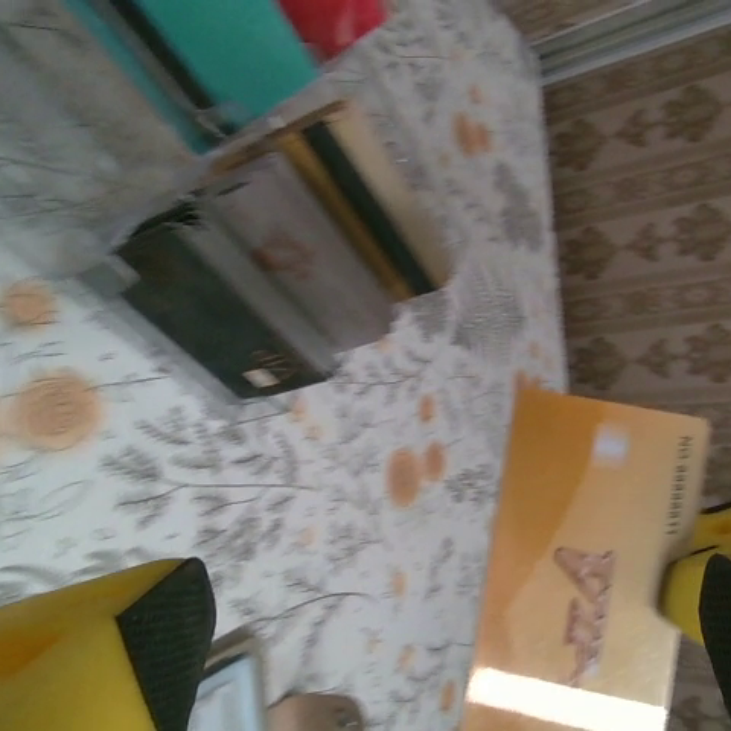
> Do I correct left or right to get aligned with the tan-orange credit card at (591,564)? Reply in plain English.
To center on the tan-orange credit card at (591,564), the arm must translate right.
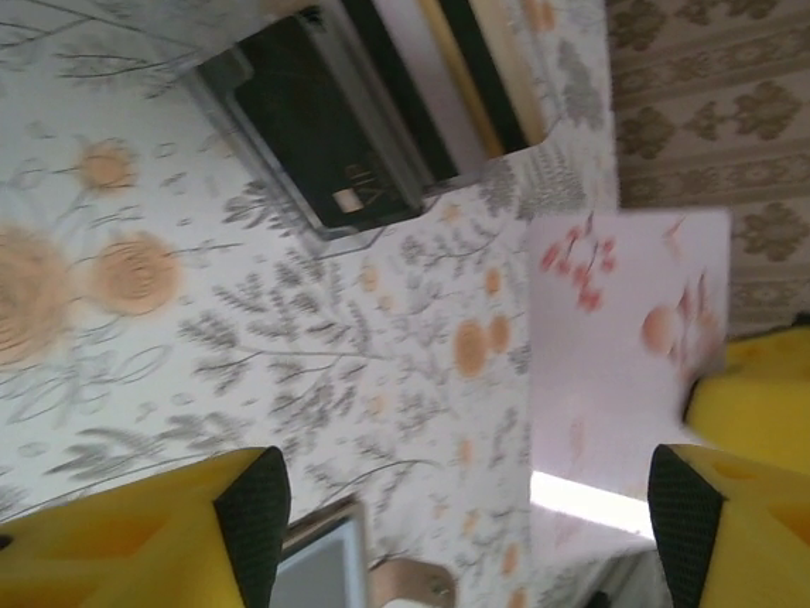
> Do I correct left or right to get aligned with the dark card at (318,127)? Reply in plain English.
To center on the dark card at (318,127), the arm must translate left.
